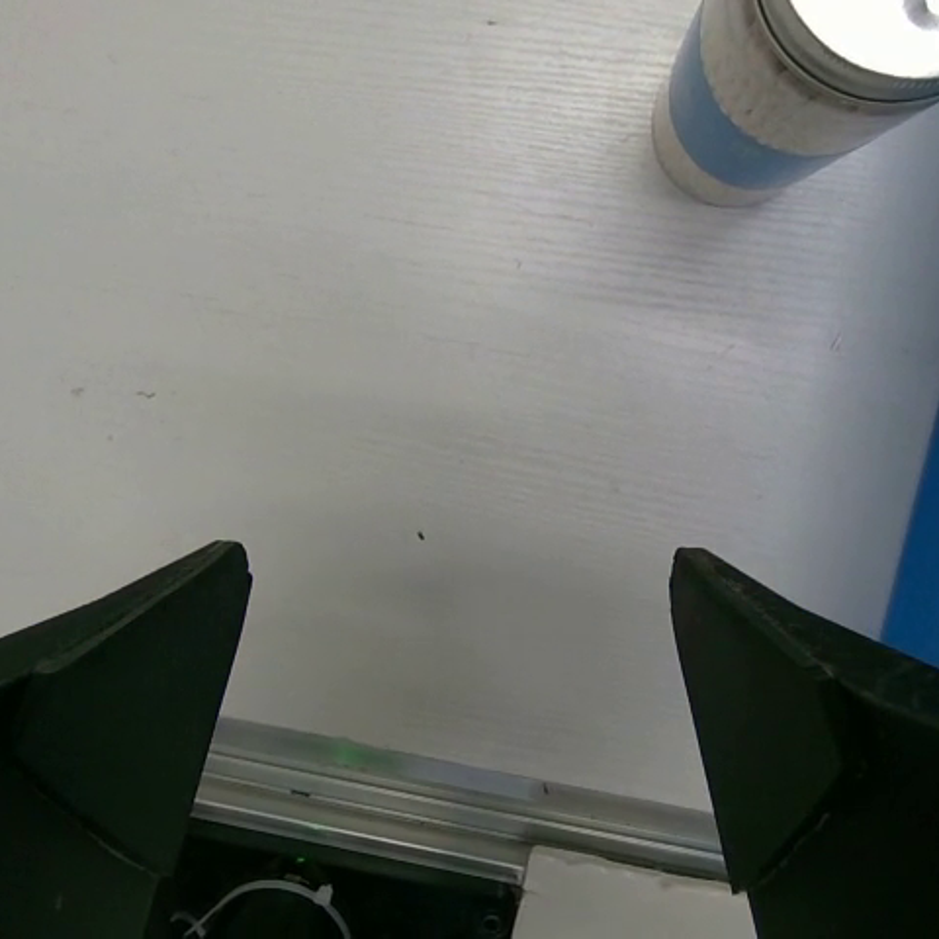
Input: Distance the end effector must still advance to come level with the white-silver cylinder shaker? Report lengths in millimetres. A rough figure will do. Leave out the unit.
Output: 81
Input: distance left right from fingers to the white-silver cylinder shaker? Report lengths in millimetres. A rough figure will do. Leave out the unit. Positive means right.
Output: 67
